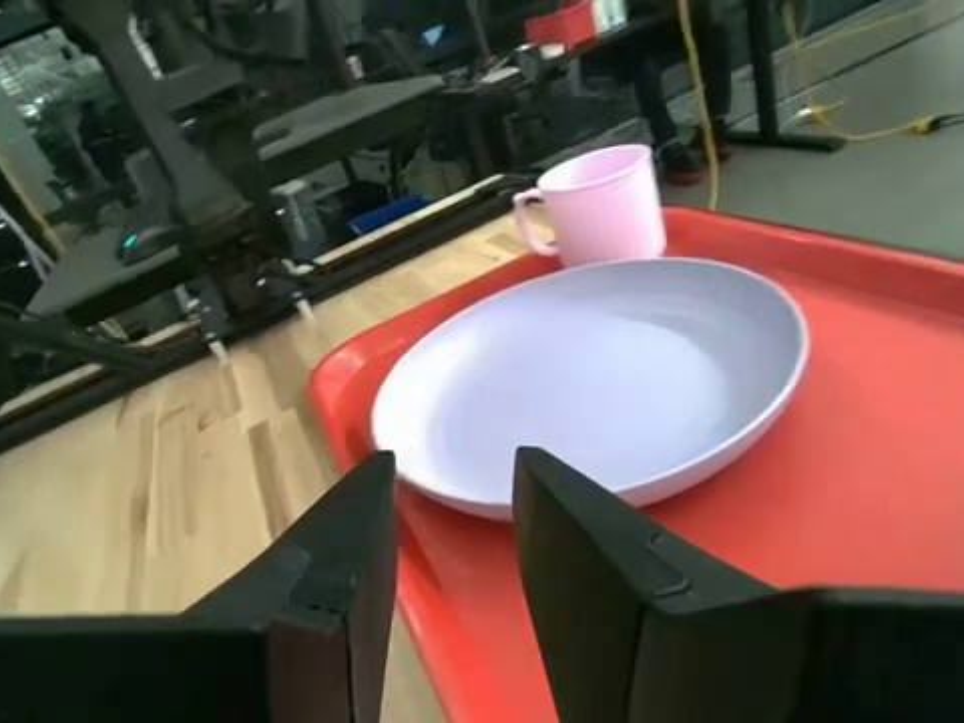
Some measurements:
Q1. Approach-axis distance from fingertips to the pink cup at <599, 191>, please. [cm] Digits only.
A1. 40

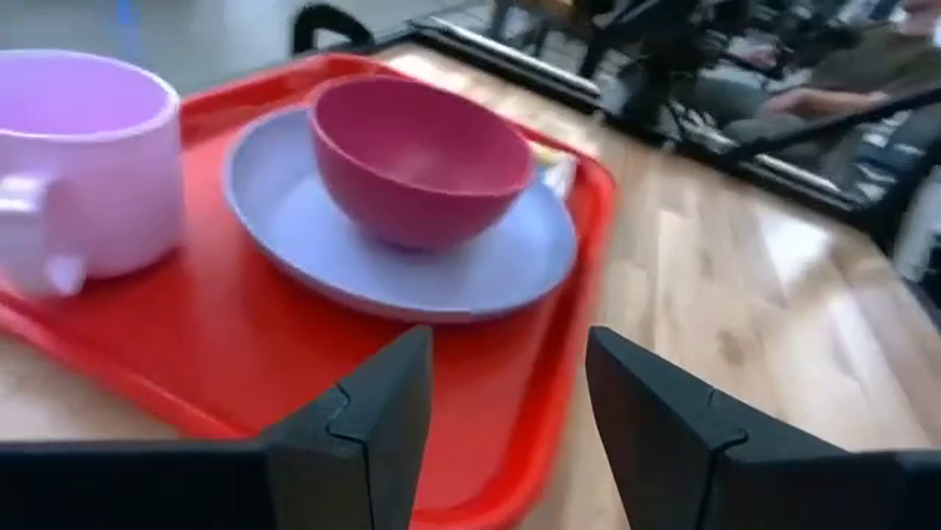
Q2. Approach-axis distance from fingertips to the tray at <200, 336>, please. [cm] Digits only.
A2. 12

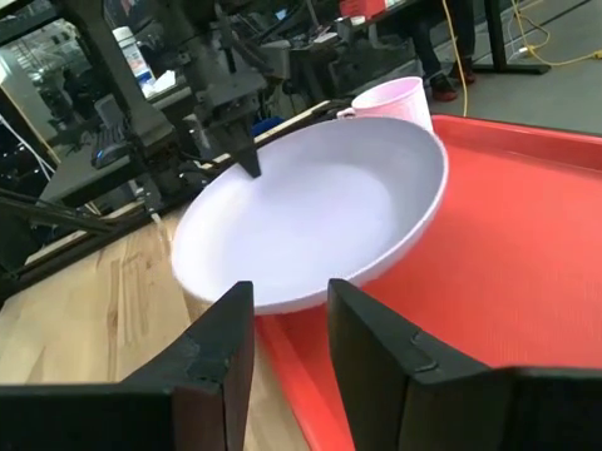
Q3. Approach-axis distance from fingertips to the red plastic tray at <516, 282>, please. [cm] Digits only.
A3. 17

